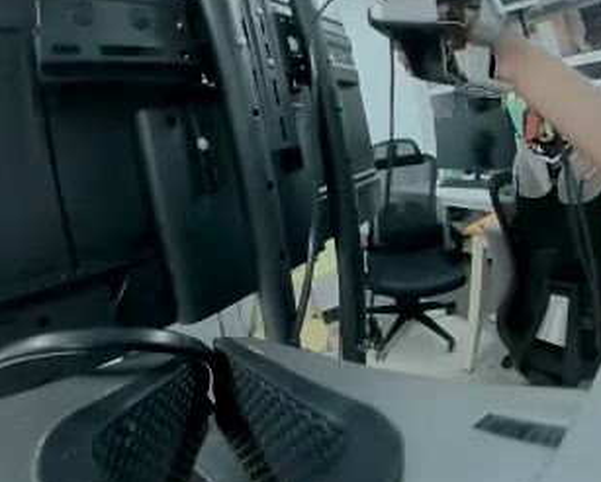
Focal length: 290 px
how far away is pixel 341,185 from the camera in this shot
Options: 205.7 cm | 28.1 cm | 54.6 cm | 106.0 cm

54.6 cm

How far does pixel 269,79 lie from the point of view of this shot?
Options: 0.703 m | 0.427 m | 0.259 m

0.427 m

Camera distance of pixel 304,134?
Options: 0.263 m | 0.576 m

0.576 m

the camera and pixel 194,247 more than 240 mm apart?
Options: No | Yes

Yes

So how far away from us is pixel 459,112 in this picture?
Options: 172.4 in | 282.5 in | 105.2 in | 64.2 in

105.2 in

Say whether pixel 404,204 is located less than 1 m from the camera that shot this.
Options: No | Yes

No

